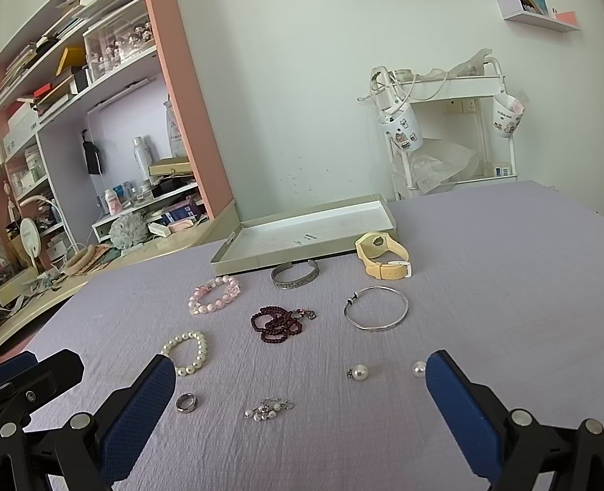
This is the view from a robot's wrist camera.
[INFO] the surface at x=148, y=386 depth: 0.080 metres
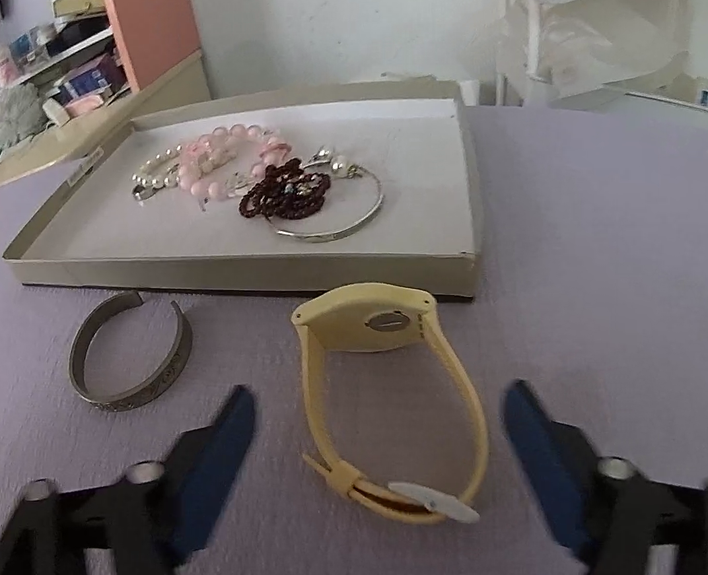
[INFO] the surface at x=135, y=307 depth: 0.187 metres
